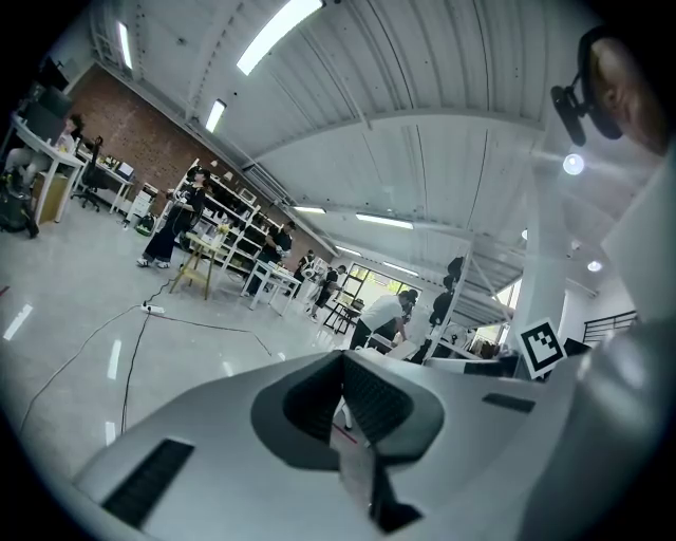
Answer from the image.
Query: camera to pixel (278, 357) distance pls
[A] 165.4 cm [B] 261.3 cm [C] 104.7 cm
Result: A
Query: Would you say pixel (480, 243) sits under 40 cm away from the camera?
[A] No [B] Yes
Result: A
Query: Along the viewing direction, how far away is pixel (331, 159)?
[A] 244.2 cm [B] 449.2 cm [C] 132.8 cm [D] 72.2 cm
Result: A
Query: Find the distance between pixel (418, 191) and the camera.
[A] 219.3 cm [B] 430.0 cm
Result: A
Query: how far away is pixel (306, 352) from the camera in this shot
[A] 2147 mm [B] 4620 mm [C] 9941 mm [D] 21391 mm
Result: A
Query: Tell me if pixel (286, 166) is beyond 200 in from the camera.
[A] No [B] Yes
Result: A
